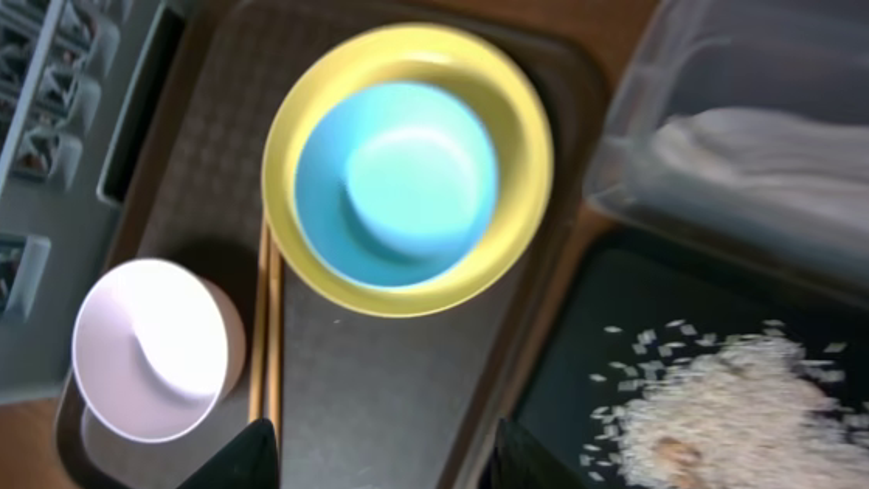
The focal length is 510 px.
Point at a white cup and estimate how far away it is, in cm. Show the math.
Position in the image: (157, 328)
Edge pixels: (92, 412), (212, 284)
Apparent size = √((212 − 92)² + (412 − 284)²) = 175 px
Actual size ≈ 11.9 cm
Depth = focal length × actual size / apparent size = 510 × 11.9 / 175 = 34.7 cm
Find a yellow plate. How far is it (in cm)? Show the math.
Position in the image: (436, 55)
Edge pixels: (263, 169), (551, 169)
Apparent size = 551 − 263 = 288 px
Actual size ≈ 18.7 cm
Depth = focal length × actual size / apparent size = 510 × 18.7 / 288 = 33.1 cm
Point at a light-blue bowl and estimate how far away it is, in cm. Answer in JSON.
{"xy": [394, 191], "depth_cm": 33.6}
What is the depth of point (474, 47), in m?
0.312
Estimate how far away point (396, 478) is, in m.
0.335
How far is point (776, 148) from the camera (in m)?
0.270
